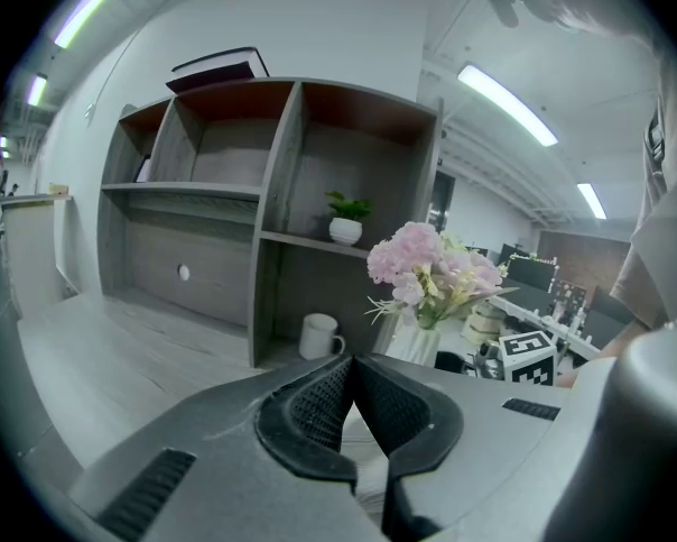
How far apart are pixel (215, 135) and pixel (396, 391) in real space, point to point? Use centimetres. 60
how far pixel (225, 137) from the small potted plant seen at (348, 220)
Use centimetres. 40
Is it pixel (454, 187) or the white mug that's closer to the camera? white mug
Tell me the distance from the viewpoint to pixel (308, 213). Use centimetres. 38
